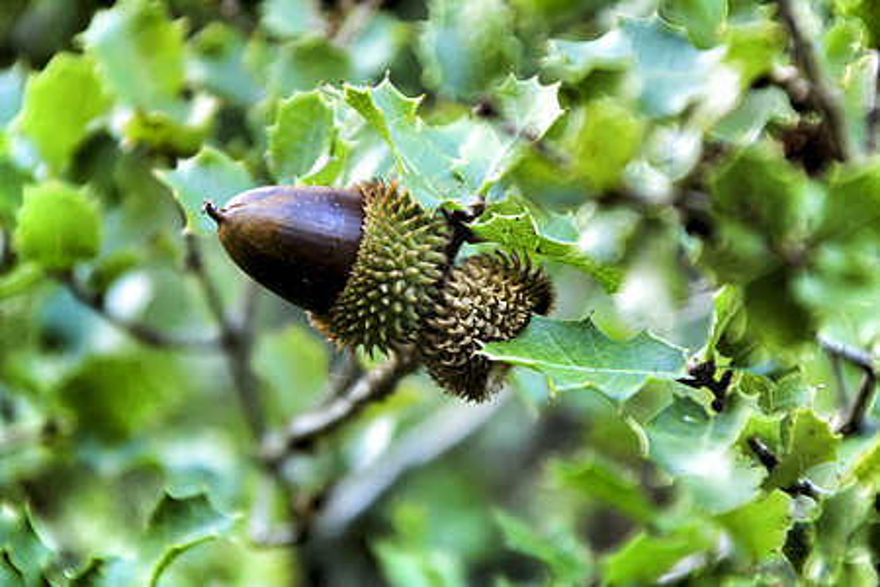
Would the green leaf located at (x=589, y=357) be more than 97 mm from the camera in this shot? Yes.
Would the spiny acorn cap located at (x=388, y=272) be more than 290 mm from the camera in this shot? No.
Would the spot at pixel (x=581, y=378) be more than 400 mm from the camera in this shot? No.
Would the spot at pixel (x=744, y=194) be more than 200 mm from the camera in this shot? No.
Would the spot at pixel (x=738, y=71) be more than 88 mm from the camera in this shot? Yes.
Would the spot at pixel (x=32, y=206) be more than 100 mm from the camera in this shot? Yes.
